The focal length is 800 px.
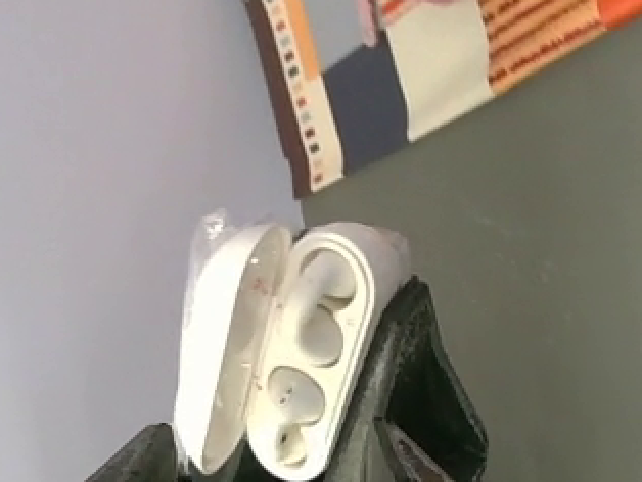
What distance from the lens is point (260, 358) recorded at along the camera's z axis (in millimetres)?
187

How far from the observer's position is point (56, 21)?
0.71 m

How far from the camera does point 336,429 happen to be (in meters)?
0.19

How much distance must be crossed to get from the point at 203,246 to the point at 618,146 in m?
0.37

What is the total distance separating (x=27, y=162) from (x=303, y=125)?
24.2 cm

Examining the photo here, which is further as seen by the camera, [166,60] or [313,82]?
[166,60]

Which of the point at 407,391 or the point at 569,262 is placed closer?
the point at 407,391

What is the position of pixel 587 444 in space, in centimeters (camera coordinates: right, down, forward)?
(17.8, 13.6, 52.9)

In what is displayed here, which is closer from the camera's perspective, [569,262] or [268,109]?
[569,262]

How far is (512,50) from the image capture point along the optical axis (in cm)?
52.3

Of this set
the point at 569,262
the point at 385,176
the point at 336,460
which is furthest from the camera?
the point at 385,176

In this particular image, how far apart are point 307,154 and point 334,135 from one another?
44 mm

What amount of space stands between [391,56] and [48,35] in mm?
301

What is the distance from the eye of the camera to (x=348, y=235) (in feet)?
0.58

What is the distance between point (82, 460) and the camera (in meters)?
0.69

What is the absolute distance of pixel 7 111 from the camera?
678 millimetres

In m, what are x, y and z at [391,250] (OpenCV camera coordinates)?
(0.016, 0.002, 0.183)

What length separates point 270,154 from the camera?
2.616 feet

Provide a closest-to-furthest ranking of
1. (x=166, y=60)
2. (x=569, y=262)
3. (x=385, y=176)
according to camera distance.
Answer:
(x=569, y=262)
(x=385, y=176)
(x=166, y=60)

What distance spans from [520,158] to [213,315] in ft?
1.33

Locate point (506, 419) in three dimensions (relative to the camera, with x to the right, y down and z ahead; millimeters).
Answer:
(137, 133, 588)

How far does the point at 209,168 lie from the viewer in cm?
77.4

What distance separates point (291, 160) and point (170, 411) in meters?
0.26
